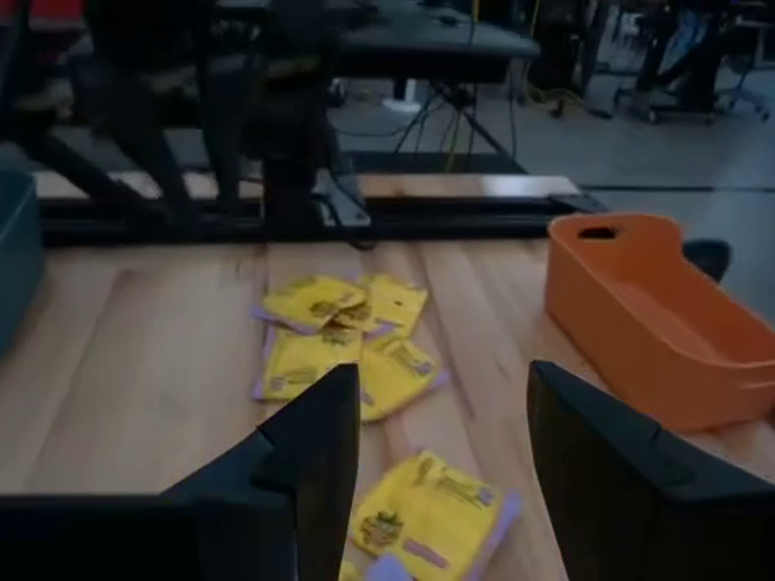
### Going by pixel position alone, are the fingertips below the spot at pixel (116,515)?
no

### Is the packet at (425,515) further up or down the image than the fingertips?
down

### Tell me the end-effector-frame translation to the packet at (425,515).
1.4 cm right, then 16.6 cm down, then 13.7 cm forward

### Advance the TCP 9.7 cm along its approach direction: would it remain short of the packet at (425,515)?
yes

